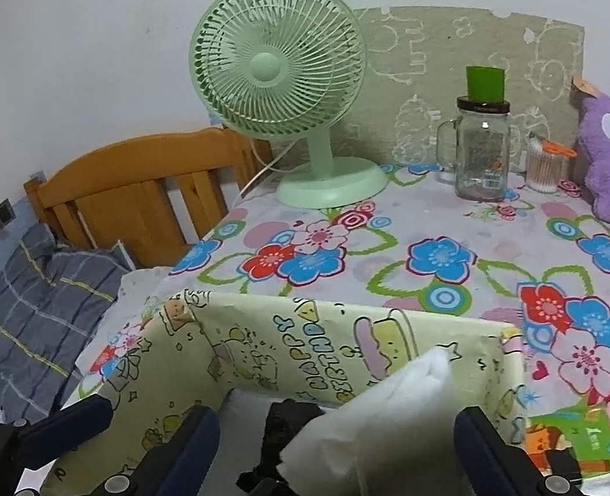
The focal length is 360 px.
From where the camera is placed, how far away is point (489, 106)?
0.386 m

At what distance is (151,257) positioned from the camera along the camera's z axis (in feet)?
3.120

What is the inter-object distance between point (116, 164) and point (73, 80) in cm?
29.5

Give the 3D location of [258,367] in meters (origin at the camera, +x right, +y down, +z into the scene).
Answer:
(-0.030, 0.075, 0.218)

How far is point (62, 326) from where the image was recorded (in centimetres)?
72.0

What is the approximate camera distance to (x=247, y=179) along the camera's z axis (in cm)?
69.3

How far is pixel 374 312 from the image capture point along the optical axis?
16.8cm

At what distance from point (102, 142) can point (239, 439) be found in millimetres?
889

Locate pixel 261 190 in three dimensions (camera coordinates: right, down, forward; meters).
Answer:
(-0.075, -0.100, 0.613)

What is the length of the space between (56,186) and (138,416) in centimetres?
108.8

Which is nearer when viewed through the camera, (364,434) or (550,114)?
(364,434)

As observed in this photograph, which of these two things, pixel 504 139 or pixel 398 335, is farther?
pixel 504 139

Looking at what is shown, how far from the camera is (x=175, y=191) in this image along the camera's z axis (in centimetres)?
82.6

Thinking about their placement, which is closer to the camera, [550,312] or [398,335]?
[398,335]

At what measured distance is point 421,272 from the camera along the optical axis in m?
0.346

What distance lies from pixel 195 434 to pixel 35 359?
88.0 cm

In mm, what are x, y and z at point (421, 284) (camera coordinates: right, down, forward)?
(112, 33, 329)

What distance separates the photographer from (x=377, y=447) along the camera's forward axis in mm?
130

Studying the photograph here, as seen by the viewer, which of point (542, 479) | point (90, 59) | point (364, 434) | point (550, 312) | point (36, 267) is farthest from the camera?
point (36, 267)

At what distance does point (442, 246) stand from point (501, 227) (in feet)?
0.317

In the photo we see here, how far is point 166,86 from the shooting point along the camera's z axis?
0.676 meters

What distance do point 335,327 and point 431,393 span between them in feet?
0.203

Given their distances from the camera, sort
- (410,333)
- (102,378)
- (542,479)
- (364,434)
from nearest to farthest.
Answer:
1. (542,479)
2. (364,434)
3. (410,333)
4. (102,378)
